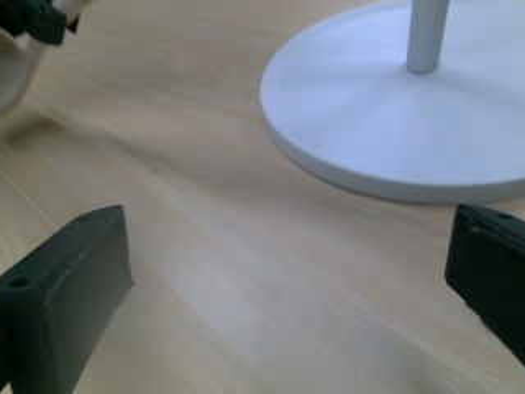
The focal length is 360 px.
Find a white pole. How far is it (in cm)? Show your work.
Position in the image: (419, 61)
Opposite edges: (409, 34), (441, 38)
Apparent span = √((441 − 409)² + (38 − 34)²) = 32 px
Actual span ≈ 1.7 cm
Depth = focal length × actual span / apparent span = 360 × 1.7 / 32 = 19.1 cm
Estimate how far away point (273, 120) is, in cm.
21.1
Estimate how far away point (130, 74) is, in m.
0.32
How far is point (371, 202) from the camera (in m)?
0.17
